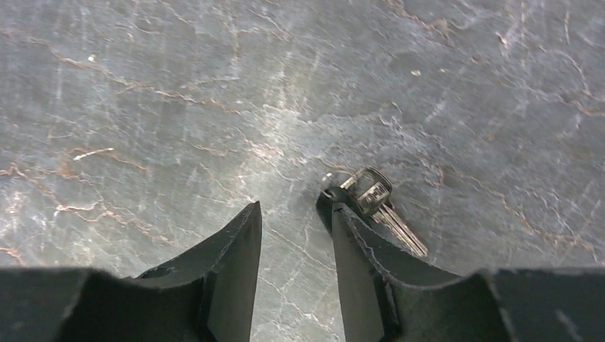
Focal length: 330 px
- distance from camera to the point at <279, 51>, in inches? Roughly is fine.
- 7 in
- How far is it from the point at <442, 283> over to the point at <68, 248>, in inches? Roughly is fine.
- 10 in
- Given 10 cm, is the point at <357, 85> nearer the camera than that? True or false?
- false
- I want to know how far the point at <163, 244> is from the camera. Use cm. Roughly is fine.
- 21 cm
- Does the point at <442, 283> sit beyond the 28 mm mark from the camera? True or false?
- true
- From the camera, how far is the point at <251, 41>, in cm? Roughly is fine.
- 17 cm
